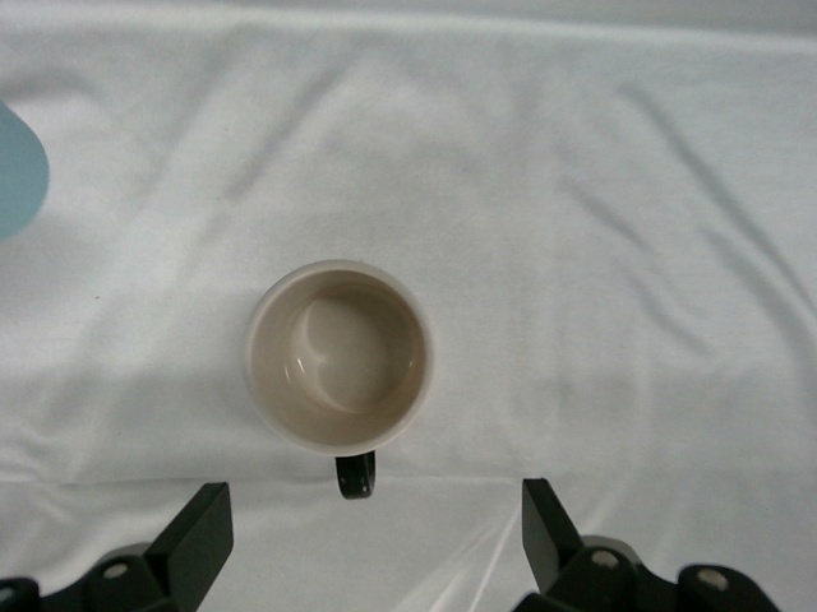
Query: What's the straight-line gap from fingertip to the cup located at (338, 344)?
[A] 20 millimetres
[B] 40 millimetres
[C] 165 millimetres
[D] 82 millimetres
Result: [C]
Query: How distant is the cloth located at (582, 177) from the gripper fingertips?
[A] 31 millimetres
[B] 254 millimetres
[C] 125 millimetres
[D] 62 millimetres
Result: [B]
